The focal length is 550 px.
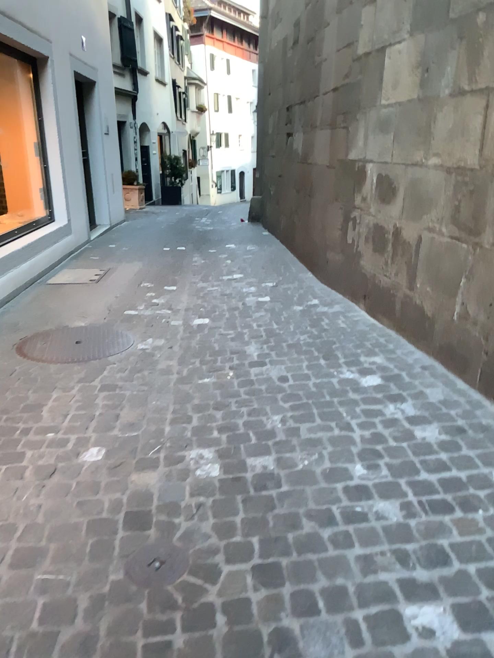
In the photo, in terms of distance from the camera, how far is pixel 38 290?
4688mm

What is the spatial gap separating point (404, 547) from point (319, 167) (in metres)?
3.82

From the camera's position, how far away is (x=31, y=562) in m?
1.65

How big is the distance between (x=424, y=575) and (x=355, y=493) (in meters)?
0.40

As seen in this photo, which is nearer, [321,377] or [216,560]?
[216,560]

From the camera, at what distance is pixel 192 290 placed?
4.63m

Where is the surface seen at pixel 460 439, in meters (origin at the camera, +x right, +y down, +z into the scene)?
(0.86, 0.47, 2.19)

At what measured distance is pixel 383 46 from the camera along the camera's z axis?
3.44m

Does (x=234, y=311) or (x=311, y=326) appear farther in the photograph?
(x=234, y=311)

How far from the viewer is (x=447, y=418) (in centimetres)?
235

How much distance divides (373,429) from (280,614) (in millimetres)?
1043

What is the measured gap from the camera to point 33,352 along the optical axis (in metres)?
3.32

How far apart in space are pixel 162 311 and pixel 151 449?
1966 millimetres

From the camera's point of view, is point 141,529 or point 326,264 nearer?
point 141,529

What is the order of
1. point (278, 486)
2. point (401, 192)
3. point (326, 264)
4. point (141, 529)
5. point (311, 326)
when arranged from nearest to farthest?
point (141, 529) < point (278, 486) < point (401, 192) < point (311, 326) < point (326, 264)

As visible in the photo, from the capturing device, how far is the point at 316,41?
4953 millimetres

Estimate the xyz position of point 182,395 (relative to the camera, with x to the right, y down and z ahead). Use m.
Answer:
(-0.32, 0.37, 2.74)

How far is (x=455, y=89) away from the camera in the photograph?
8.82 feet

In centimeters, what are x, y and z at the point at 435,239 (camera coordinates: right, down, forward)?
(102, -45, 294)

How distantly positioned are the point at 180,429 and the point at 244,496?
581mm

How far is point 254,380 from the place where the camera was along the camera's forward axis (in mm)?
2861

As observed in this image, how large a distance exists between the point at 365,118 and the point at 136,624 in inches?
134

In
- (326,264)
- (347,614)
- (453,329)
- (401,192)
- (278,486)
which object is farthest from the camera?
(326,264)
